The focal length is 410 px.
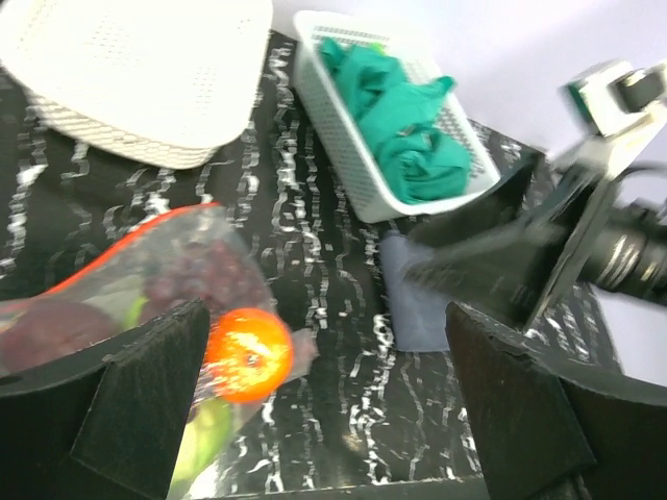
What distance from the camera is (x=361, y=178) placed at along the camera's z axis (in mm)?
557

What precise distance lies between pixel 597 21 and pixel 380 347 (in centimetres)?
70.3

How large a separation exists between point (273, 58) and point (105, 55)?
260mm

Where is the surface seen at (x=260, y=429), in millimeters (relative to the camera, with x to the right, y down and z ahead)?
(-77, 181, 417)

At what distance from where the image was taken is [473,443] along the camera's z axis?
11.3 cm

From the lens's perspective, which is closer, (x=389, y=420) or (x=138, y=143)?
(x=138, y=143)

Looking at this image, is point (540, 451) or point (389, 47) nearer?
point (540, 451)

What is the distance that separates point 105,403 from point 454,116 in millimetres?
704

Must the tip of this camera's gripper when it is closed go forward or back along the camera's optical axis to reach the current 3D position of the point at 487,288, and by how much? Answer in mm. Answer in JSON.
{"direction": "forward", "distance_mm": 86}

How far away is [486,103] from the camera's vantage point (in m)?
0.889

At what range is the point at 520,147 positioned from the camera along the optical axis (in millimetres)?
984

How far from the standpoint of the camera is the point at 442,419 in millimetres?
534

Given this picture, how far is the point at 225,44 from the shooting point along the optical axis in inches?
24.23

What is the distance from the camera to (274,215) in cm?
54.0

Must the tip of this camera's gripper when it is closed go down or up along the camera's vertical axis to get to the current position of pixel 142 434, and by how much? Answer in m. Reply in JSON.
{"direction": "down", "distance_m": 0.024}

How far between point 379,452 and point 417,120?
1.382 feet

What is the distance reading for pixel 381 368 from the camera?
1.709ft

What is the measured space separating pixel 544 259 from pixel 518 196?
10.9 centimetres

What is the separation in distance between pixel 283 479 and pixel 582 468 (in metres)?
0.403

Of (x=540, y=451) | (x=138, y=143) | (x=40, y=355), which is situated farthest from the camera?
(x=138, y=143)

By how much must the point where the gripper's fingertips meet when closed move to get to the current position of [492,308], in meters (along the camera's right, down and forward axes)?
(0.094, 0.013, 0.089)

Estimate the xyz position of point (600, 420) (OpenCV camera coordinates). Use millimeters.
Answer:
(42, 26, 63)

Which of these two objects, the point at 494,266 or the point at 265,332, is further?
the point at 265,332

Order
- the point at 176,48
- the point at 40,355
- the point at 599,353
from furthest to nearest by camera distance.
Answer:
the point at 599,353, the point at 176,48, the point at 40,355

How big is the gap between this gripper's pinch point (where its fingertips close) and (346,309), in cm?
38.7

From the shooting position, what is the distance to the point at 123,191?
45.2 centimetres

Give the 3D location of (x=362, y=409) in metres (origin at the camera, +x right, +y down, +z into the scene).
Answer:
(0.032, 0.186, 0.483)
